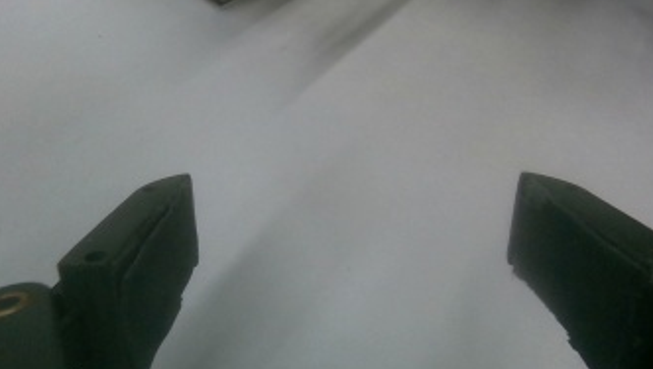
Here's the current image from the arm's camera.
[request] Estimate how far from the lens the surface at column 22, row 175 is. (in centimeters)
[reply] approx. 13.5 centimeters
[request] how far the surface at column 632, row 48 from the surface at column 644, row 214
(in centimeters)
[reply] approx. 13.1 centimeters
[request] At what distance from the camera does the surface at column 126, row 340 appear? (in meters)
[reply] approx. 0.065 meters
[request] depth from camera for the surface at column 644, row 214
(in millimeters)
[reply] approx. 200 millimeters
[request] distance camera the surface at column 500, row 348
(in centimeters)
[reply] approx. 15.0 centimeters
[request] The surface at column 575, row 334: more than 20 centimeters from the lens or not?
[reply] no
